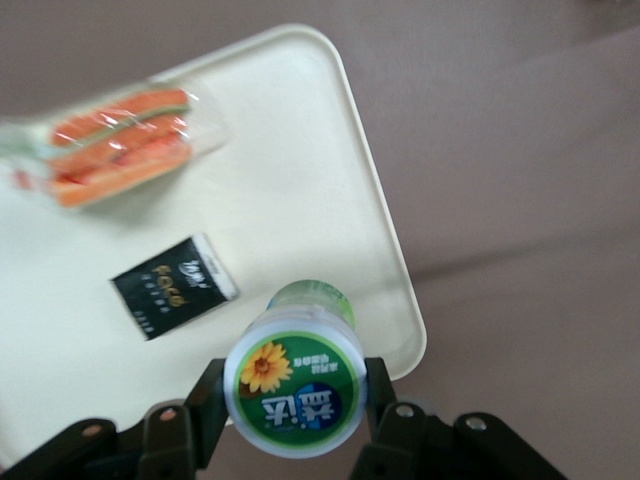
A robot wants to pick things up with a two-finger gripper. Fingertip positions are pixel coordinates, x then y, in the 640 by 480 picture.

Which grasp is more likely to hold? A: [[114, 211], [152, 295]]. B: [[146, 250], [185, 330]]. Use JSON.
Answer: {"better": "B", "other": "finger_hits_object"}

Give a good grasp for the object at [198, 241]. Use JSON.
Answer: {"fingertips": [[165, 239], [202, 322]]}

